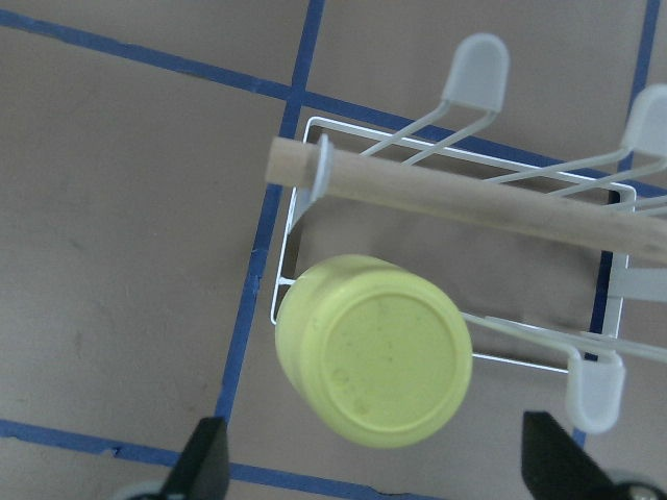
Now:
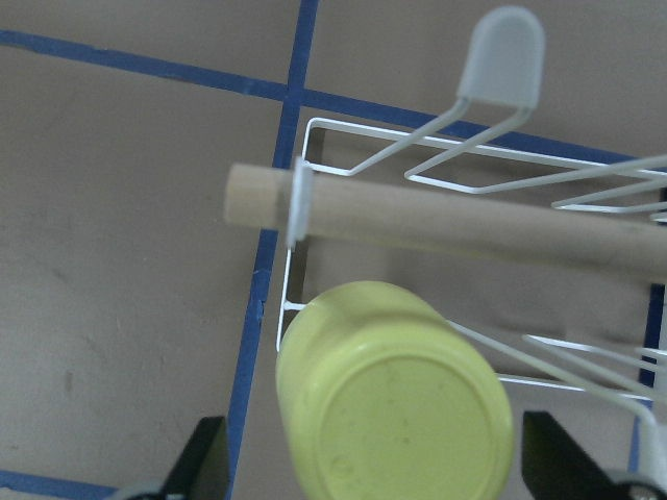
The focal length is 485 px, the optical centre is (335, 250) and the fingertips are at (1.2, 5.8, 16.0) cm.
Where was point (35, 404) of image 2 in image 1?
[45, 361]
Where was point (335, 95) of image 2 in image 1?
[332, 98]
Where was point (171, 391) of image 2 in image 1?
[172, 354]
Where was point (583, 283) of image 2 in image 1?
[539, 275]
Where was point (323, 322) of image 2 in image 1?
[325, 276]
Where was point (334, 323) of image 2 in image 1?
[334, 275]
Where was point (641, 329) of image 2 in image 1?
[587, 317]
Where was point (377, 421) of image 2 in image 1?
[369, 343]
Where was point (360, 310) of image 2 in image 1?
[355, 266]
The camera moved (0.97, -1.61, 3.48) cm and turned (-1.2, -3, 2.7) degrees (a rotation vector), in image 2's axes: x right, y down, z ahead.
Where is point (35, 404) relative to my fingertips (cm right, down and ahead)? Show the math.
Match in image 1: (45, 361)
Lens distortion: small
With the camera's turn undone = (45, 361) rotated by (1.2, 3, -2.7) degrees = (85, 360)
Shift in x = 85 - 35 = 50 px
Pixels from centre = 85 - 335 = -250 px
Depth = (focal length * move right - pixels from centre * move ahead) / shift = (485 * 0.97 - (-250) * 3.48) / 50 = (470.45 - (-870)) / 50 = 1340.45 / 50 = 26.8 cm
Right of the camera ≈ -16.7 cm
Down from the camera ≈ 8.6 cm
From the fingertips = (right, down, depth) - fingertips = (-16.7, 8.6, 26.8) - (1.2, 5.8, 16.0) = (-17.9, 2.8, 10.8) cm
Between the fingers? no
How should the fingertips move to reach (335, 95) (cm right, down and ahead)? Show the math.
Match in image 1: (332, 98)
Lens distortion: small
With the camera's turn undone = (332, 98) rotated by (1.2, 3, -2.7) degrees = (350, 86)
Shift in x = 350 - 335 = 15 px
Pixels from centre = 350 - 335 = 15 px
Depth = (focal length * move right - pixels from centre * move ahead) / shift = (485 * 0.97 - 15 * 3.48) / 15 = (470.45 - 52.2) / 15 = 418.25 / 15 = 27.9 cm
Right of the camera = (x - centre x) * depth / focal length = (335 - 335) * 27.9 / 485 = 0.0 cm
Down from the camera = (y - centre y) * depth / focal length = (95 - 250) * 27.9 / 485 = -8.9 cm
From the fingertips = (right, down, depth) - fingertips = (0.0, -8.9, 27.9) - (1.2, 5.8, 16.0) = (-1.2, -14.7, 11.9) cm
Between the fingers? no
